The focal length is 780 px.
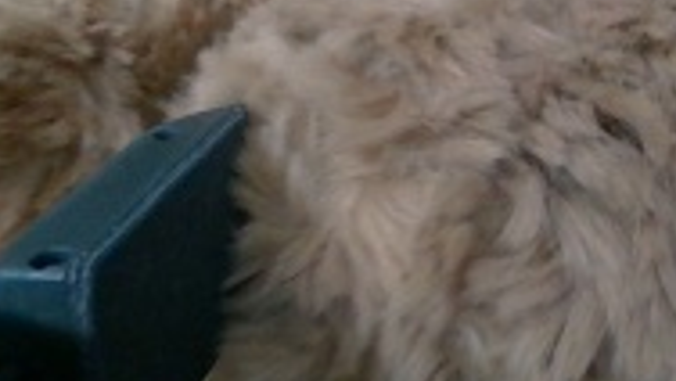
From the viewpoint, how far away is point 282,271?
9.0 centimetres

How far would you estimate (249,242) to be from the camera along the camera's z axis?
0.09 m

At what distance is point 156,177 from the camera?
8.1cm

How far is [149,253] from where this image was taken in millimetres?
77

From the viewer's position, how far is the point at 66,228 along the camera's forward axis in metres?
0.07
